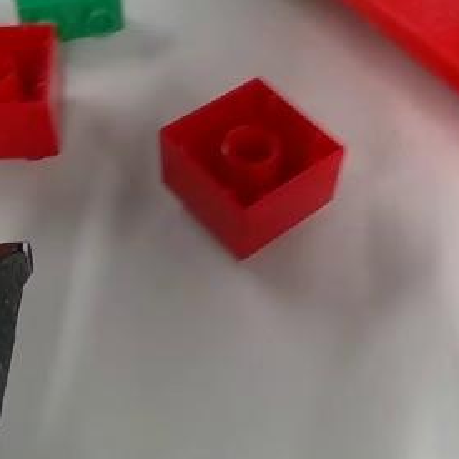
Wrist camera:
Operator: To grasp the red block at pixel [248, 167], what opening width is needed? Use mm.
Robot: around 37 mm
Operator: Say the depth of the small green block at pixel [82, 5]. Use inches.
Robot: around 7.8 in
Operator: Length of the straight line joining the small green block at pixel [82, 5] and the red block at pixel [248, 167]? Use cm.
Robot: around 8.5 cm
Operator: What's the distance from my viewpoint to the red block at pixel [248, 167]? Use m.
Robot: around 0.152 m
